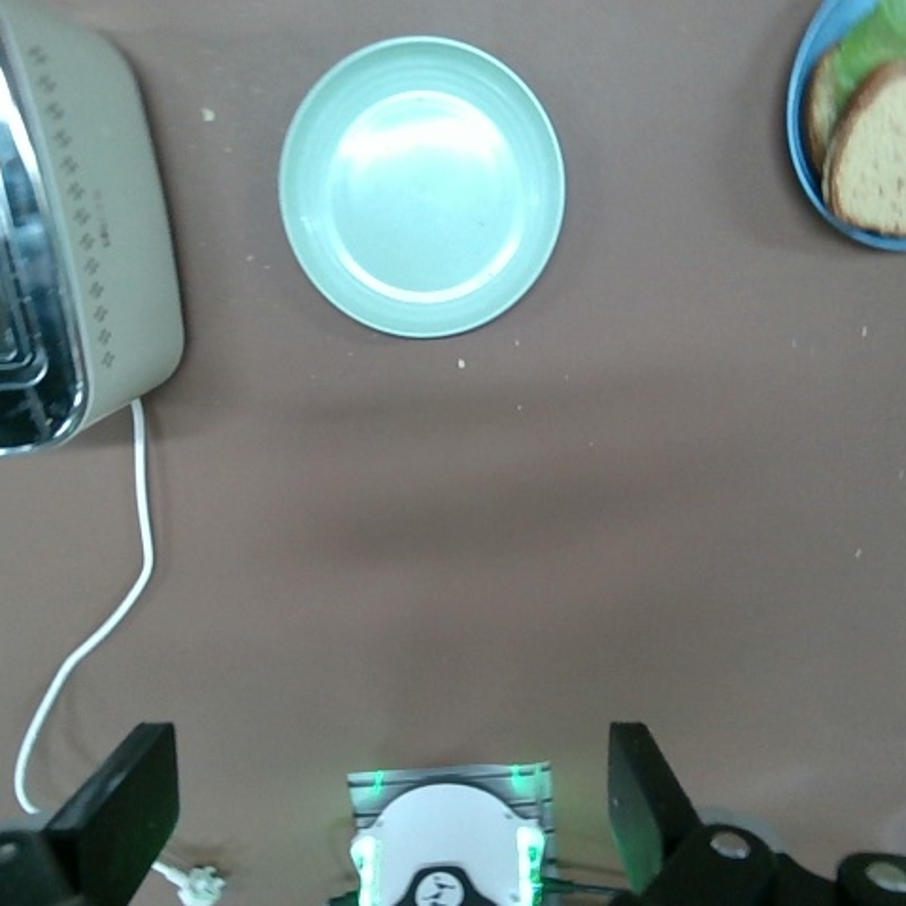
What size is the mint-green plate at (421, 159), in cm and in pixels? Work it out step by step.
Actual size ≈ 19.9 cm
Edges: (421, 38), (421, 336)
Apparent size = 336 - 38 = 298 px
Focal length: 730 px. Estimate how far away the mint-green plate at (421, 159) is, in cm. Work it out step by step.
Distance from the camera = focal length · actual size / apparent size = 730 · 19.9 / 298 = 48.7 cm
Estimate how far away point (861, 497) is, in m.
0.612
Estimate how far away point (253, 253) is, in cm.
54.6
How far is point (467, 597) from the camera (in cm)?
64.3
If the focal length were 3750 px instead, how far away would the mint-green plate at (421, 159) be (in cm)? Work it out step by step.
Distance from the camera = focal length · actual size / apparent size = 3750 · 19.9 / 298 = 250.4 cm
